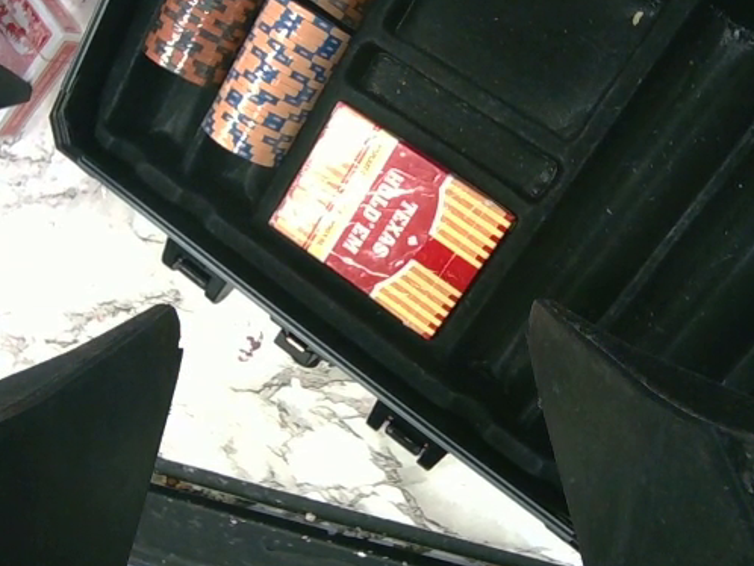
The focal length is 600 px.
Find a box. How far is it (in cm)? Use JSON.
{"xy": [392, 217], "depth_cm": 25.5}
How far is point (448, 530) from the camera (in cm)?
32.3
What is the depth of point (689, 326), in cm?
24.2
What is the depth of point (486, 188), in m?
0.25
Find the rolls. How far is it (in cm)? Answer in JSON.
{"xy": [276, 80], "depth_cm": 24.6}
